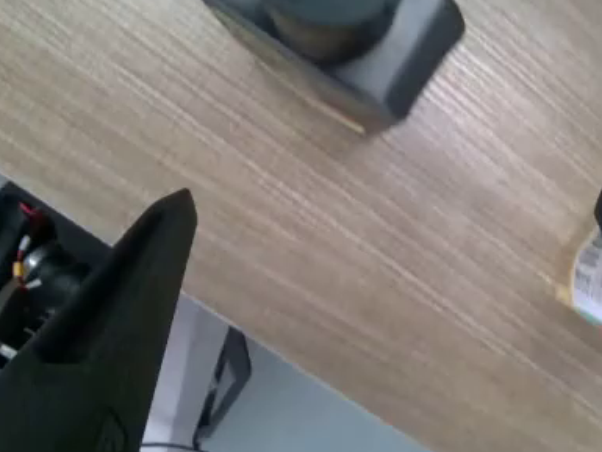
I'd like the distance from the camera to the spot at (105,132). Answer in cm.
approx. 22.2 cm
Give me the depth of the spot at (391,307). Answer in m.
approx. 0.227 m
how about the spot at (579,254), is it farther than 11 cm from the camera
yes
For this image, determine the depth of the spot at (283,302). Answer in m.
approx. 0.228 m
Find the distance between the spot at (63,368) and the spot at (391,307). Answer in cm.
approx. 17.0 cm
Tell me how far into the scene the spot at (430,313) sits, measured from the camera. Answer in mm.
approx. 227 mm
